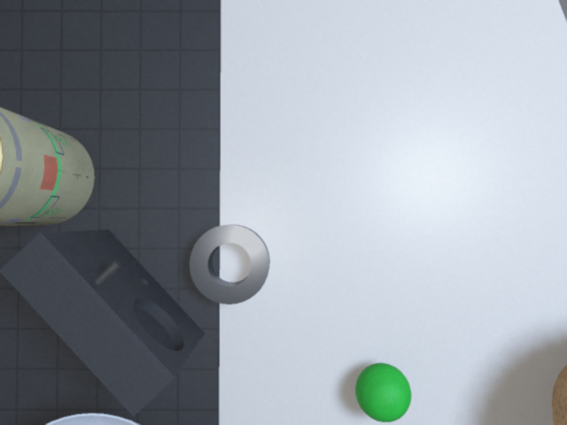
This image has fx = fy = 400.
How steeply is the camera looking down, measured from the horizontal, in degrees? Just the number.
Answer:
89
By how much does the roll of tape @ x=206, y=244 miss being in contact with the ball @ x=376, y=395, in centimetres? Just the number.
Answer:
10
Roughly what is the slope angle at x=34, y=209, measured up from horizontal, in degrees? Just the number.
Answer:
90
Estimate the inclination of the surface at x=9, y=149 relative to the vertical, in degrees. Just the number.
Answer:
0
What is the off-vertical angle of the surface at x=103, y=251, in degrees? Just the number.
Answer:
0
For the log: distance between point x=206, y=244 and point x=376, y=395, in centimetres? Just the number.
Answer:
16
